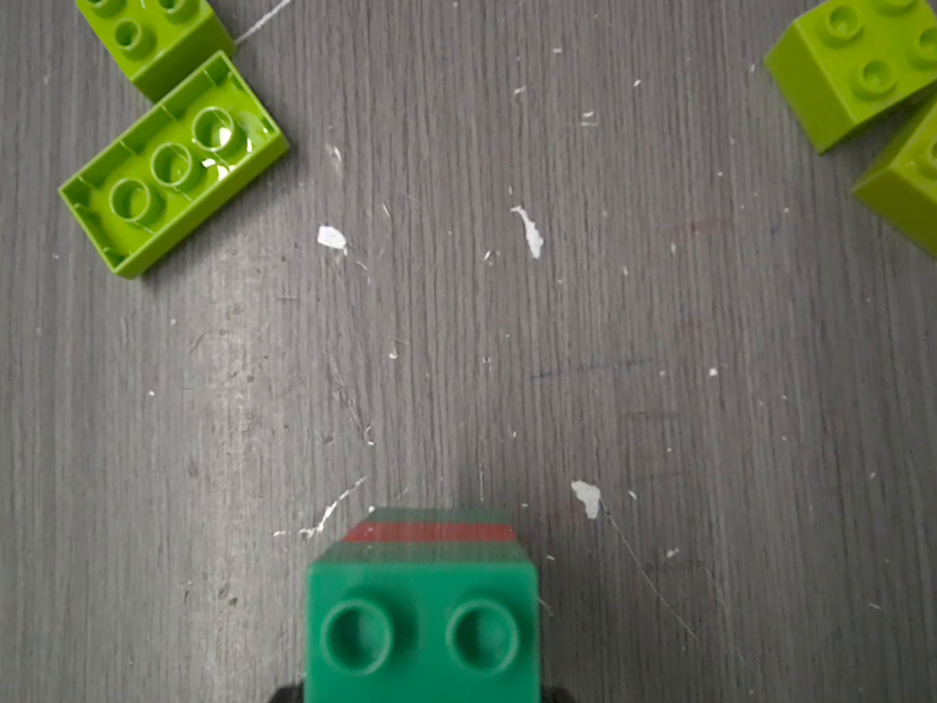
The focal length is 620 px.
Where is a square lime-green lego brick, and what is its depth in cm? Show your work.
Location: (865, 51)
Endpoints: (828, 1), (893, 107)
Apparent span = sqrt((893 - 828)^2 + (107 - 1)^2) = 124 px
Physical span: about 3.1 cm
Depth = focal length * physical span / apparent span = 620 * 3.1 / 124 = 15.5 cm
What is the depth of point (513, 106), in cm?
18.9
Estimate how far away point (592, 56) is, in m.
0.188
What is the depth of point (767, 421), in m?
0.175
